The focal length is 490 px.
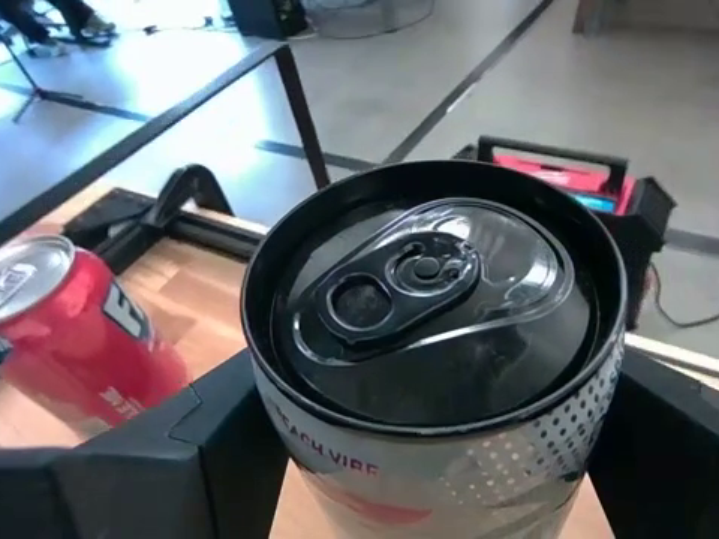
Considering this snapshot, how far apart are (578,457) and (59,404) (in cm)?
25.3

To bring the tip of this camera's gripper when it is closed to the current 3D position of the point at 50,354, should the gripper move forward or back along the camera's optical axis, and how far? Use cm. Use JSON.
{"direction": "forward", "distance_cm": 11.5}

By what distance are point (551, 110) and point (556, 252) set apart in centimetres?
227.9

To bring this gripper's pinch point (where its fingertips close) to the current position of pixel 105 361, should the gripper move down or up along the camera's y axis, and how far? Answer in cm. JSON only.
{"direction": "down", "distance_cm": 2.6}

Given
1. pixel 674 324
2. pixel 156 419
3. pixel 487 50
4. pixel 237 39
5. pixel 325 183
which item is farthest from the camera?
pixel 237 39

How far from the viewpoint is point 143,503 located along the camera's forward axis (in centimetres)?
5.1

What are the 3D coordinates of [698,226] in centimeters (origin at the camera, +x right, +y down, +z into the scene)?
(105.8, -13.3, 143.3)

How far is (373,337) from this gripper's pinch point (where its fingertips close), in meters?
0.04

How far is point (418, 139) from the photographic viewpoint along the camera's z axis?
2.14m

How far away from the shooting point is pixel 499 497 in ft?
0.21

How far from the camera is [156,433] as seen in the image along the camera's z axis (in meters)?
0.06

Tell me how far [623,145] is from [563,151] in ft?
3.06

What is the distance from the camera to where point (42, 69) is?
402.8cm

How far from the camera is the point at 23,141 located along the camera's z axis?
3089 millimetres

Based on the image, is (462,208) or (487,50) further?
(487,50)

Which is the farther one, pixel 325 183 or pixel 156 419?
pixel 325 183

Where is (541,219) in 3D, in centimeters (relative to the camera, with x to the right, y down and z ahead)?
(3.2, -0.9, 8.2)

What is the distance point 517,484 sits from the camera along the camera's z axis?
0.211ft

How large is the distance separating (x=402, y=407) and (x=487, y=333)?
0.02 metres

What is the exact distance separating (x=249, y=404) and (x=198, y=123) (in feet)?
9.44

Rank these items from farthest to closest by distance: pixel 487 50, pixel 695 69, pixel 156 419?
pixel 487 50 → pixel 695 69 → pixel 156 419

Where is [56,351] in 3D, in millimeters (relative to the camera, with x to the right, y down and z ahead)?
(-134, 36, 224)

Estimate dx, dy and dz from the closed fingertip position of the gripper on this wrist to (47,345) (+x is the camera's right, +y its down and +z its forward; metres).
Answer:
(-0.154, 0.015, 0.113)

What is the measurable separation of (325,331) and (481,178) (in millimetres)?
40

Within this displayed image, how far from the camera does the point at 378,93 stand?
2.54m

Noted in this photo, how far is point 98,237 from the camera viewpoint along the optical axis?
1.393 ft
